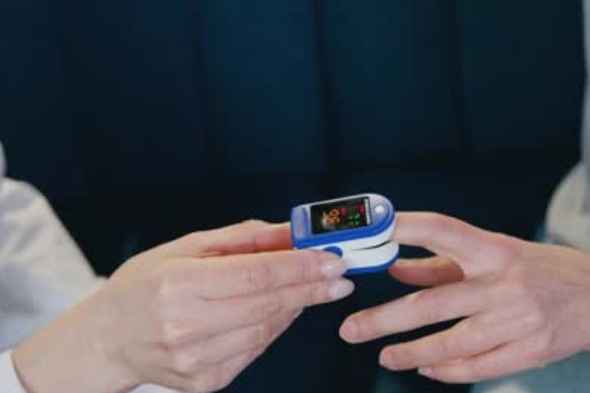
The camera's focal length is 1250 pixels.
<question>Taking depth into account, what's the distance between the blue pulse oximeter clip at <349, 231> and the oximeter display screen at <340, 216>? Report lengths in millimetres.</question>
<answer>15</answer>
<question>Taking depth into account, what's the distance between point <485, 300> and point <312, 219>? Report lengths in millimetres.</question>
<answer>96</answer>
<question>Taking depth into account, what's the distance between point <38, 243> and point <521, 384>? Report lengths in millimetres.</question>
<answer>318</answer>
<question>Estimate how far from the lens the blue pulse oximeter clip is. Report lengths in millimetres.</question>
<answer>615</answer>
<question>In this picture, how far from the camera is point <312, 219>? Report lengths in millimetres.</question>
<answer>630</answer>
